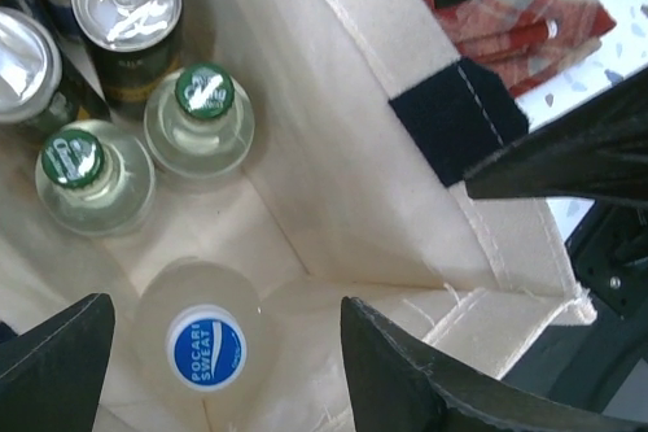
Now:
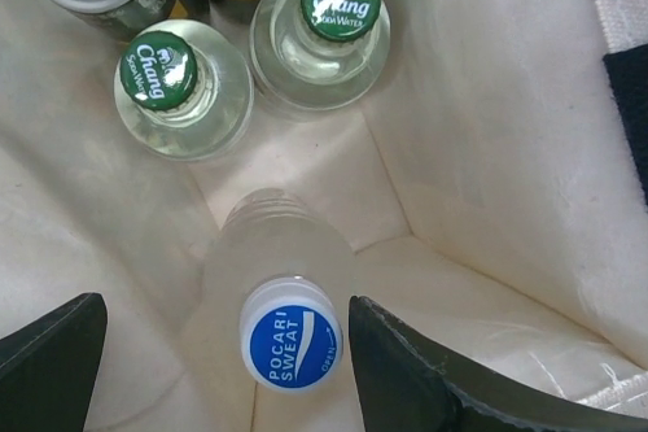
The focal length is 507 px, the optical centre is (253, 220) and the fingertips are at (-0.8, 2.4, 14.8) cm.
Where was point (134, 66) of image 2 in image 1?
[52, 157]
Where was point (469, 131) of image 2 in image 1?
[327, 171]
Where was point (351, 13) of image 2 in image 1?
[214, 98]
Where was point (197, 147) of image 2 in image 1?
[113, 220]
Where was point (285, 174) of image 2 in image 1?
[196, 241]
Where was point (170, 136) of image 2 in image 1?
[90, 213]
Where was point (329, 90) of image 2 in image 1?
[215, 159]
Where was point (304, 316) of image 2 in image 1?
[213, 325]
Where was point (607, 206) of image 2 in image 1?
[421, 194]
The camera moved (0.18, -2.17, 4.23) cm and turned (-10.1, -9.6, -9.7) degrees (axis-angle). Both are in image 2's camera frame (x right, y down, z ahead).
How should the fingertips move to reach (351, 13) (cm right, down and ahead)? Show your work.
Same point in image 1: (214, 98)
Lens distortion: too large to triangulate
Depth ≈ 16.9 cm
Right of the camera = (x - centre x) · depth / focal length = (351 - 253) · 16.9 / 507 = 3.3 cm
Down from the camera = (y - centre y) · depth / focal length = (13 - 220) · 16.9 / 507 = -6.9 cm
Offset = (right, down, depth) - fingertips = (3.3, -6.9, 16.9) - (-0.8, 2.4, 14.8) = (4.1, -9.3, 2.1) cm
Between the fingers? no
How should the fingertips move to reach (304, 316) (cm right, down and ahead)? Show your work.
Same point in image 1: (213, 325)
Lens distortion: small
With the camera's turn undone = (213, 325) rotated by (10.1, 9.6, 9.7) degrees = (289, 233)
Shift in y = 233 - 316 = -83 px
Pixels from centre = 233 - 220 = 13 px
Depth = (focal length · move down - pixels from centre · move ahead) / shift = (507 · (-2.17) - 13 · 4.23) / (-83) = (-1100.19 - 54.99) / (-83) = -1155.18 / (-83) = 13.9 cm
Right of the camera = (x - centre x) · depth / focal length = (304 - 253) · 13.9 / 507 = 1.4 cm
Down from the camera = (y - centre y) · depth / focal length = (316 - 220) · 13.9 / 507 = 2.6 cm
Offset = (right, down, depth) - fingertips = (1.4, 2.6, 13.9) - (-0.8, 2.4, 14.8) = (2.2, 0.2, -0.9) cm
Between the fingers? maybe
